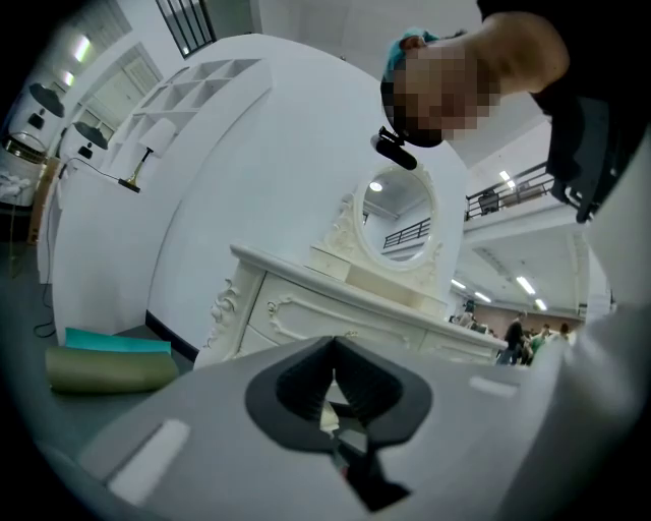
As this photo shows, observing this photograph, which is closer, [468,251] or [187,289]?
[187,289]

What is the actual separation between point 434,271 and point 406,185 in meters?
0.523

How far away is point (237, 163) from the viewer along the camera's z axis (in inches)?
26.75

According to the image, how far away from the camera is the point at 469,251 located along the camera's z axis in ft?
8.918

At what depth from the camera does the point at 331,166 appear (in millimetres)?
735

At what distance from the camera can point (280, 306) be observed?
0.870 feet

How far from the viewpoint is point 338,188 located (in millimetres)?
732

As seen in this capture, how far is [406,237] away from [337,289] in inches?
27.55

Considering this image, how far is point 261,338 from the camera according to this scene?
26.3 centimetres

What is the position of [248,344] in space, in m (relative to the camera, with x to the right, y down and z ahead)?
(-0.156, 0.165, 0.265)

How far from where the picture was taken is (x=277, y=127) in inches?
28.09

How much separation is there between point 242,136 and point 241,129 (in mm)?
70

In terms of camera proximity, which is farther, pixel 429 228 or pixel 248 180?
pixel 429 228

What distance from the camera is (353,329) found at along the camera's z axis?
0.279 meters

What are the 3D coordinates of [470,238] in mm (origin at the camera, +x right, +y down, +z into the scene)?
(2776, -446, 2331)

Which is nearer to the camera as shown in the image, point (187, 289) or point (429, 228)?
point (187, 289)

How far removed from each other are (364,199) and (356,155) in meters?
0.280

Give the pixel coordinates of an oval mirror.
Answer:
(397, 219)
